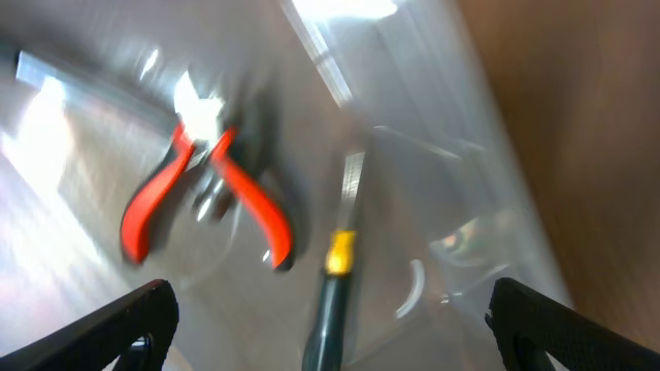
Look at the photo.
Which side of the pliers seen at (217,145), right or left in the image, would need padding to protect it from a sideways knock against the screwdriver seen at (331,339)?
A. left B. right
Answer: B. right
If the screwdriver seen at (331,339) were packed so it is in the same image column as the pliers seen at (217,145), would that mean pushing it right?
A. yes B. no
Answer: B. no
